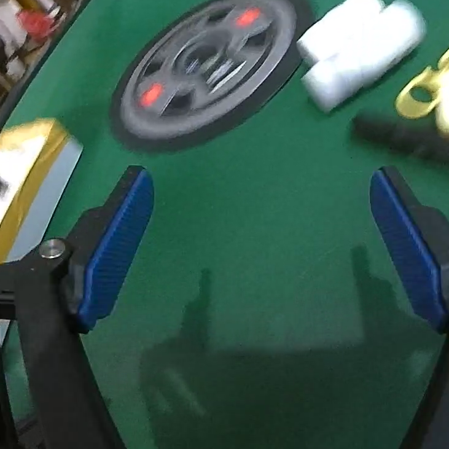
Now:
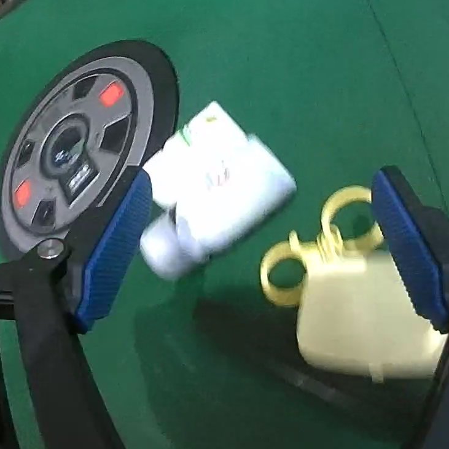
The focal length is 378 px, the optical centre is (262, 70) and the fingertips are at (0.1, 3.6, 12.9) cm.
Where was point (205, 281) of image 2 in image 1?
[356, 108]
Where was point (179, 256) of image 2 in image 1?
[341, 84]
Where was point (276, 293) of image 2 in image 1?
[418, 105]
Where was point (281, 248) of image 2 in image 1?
[419, 77]
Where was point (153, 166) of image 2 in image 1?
[308, 37]
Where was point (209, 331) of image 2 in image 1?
[366, 134]
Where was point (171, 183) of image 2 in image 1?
[332, 37]
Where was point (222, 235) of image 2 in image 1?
[375, 68]
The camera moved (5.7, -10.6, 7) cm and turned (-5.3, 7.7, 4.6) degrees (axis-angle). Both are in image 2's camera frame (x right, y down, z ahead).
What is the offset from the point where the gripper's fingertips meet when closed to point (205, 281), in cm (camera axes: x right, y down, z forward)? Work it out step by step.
Same point in image 1: (356, 108)
Lens distortion: too large to triangulate
Depth by eye ≈ 16.9 cm
Right of the camera ≈ -2.9 cm
Down from the camera ≈ 10.7 cm
Offset = (right, down, depth) − fingertips = (-2.9, 10.7, 16.9) − (0.1, 3.6, 12.9) = (-3.0, 7.1, 4.0) cm
Between the fingers? no
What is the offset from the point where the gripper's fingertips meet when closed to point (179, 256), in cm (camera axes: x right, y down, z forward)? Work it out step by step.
Same point in image 1: (341, 84)
Lens distortion: too large to triangulate
Depth by eye ≈ 15.9 cm
Right of the camera ≈ -3.9 cm
Down from the camera ≈ 8.8 cm
Offset = (right, down, depth) − fingertips = (-3.9, 8.8, 15.9) − (0.1, 3.6, 12.9) = (-4.0, 5.2, 3.0) cm
Between the fingers? no
